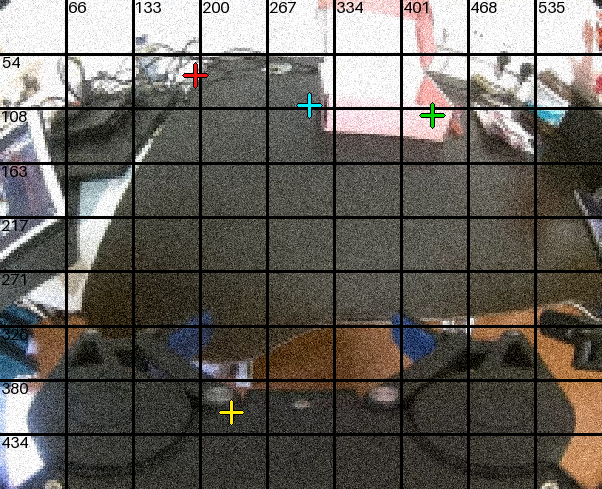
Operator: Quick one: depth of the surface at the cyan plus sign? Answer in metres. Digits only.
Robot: 0.386
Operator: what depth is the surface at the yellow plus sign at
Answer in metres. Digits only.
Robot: 0.053
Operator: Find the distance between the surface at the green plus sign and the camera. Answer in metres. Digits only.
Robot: 0.309
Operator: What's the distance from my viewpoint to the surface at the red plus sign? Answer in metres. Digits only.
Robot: 0.484
